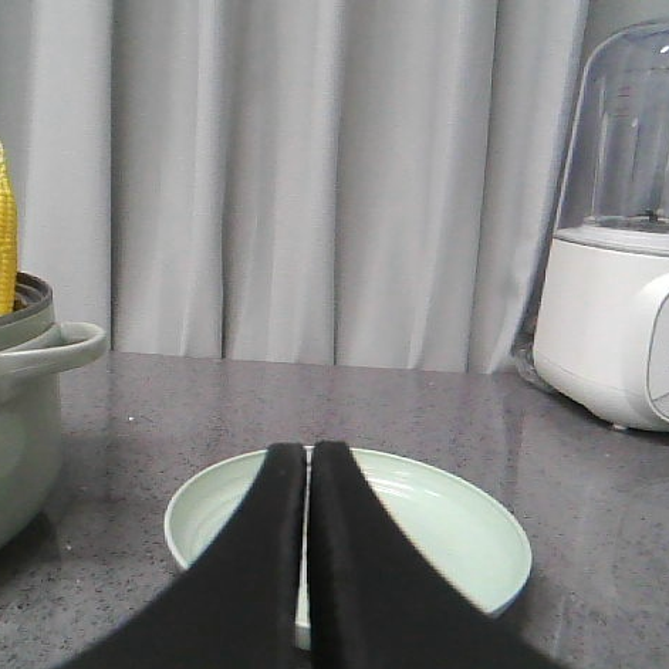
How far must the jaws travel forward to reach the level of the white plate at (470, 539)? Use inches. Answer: I'd say 9.1 inches.
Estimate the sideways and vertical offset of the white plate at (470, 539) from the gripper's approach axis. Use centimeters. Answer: Move the gripper 9.4 centimeters right and 19.3 centimeters down.
